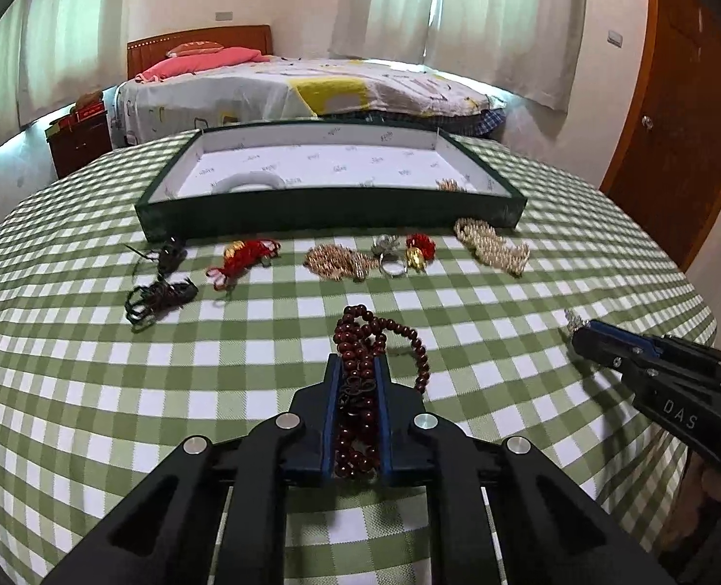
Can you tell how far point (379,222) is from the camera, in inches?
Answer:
The camera is 9.0 in from point (379,222).
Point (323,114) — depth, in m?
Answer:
0.560 m, roughly.
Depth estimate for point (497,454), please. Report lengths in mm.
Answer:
Approximately 65 mm.
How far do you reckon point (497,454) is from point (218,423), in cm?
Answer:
My estimate is 11.1 cm.
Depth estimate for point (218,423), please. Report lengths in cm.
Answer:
It's about 11.4 cm away.
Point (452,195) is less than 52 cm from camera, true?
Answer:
yes
